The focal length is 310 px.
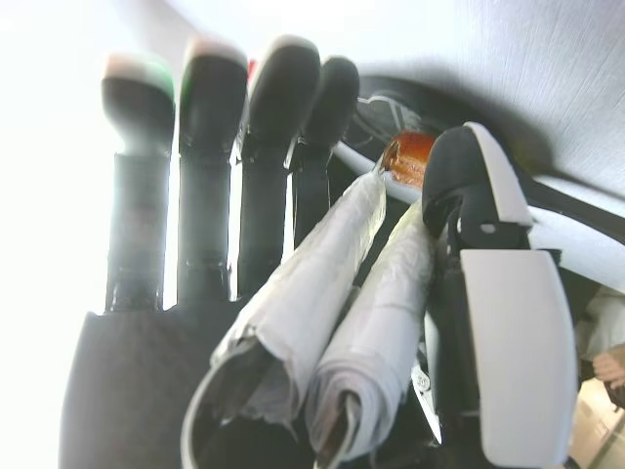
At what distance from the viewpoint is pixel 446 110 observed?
6.57 inches

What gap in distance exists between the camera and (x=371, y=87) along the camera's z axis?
18.2 cm

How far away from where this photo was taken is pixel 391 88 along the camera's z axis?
0.176 m

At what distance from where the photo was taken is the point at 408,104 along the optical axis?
0.562 feet
